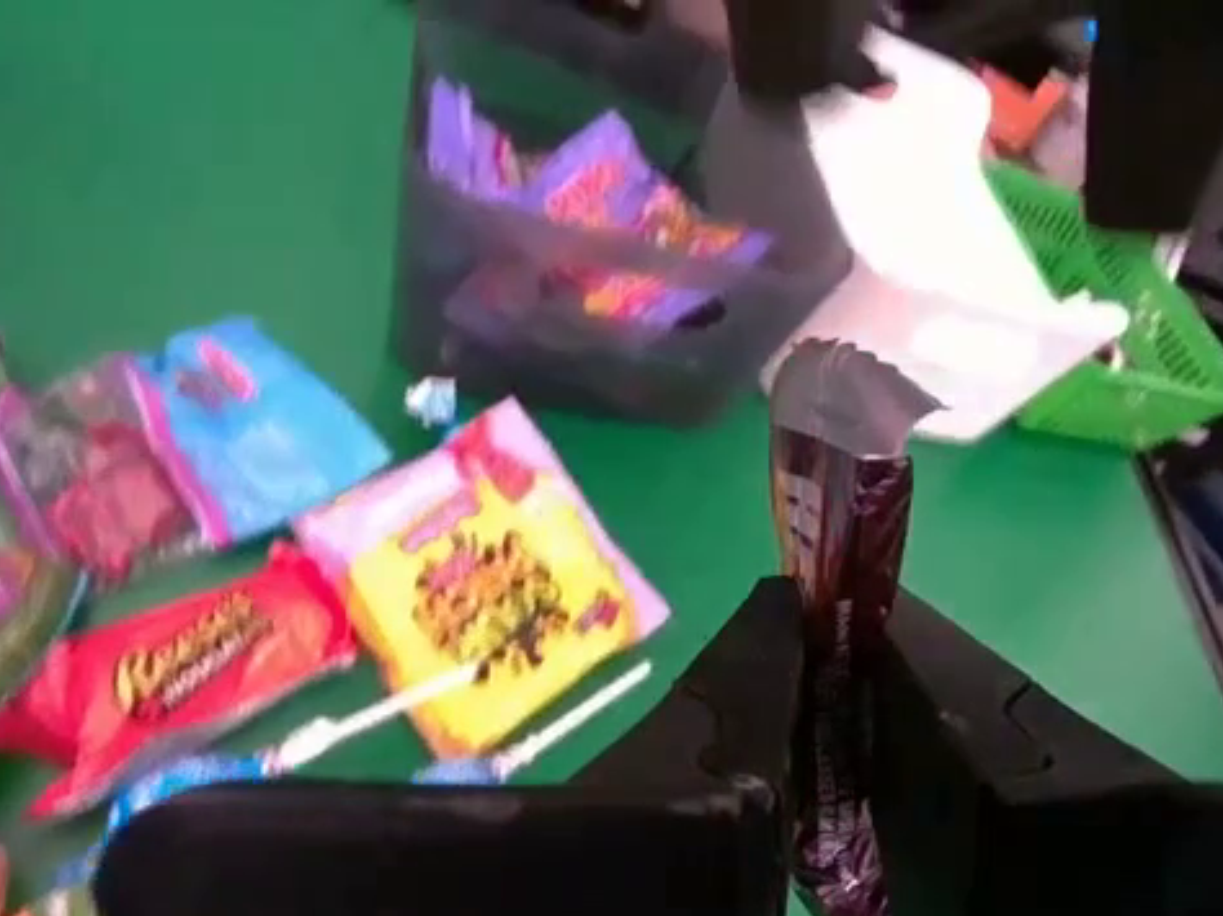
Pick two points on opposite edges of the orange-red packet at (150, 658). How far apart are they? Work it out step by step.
True size ≈ 3.0 cm
Edge pixels: (127, 616), (192, 736)
Size in the image = √((192 − 127)² + (736 − 616)²) = 136 px
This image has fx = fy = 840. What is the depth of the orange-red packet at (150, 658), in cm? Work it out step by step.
Distance = focal length × true size ÷ size in the image = 840 × 3.0 ÷ 136 = 18.5 cm
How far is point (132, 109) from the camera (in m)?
0.29
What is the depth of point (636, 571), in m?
0.25
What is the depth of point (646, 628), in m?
0.24
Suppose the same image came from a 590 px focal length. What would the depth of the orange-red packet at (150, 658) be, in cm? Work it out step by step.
Distance = focal length × true size ÷ size in the image = 590 × 3.0 ÷ 136 = 13.0 cm
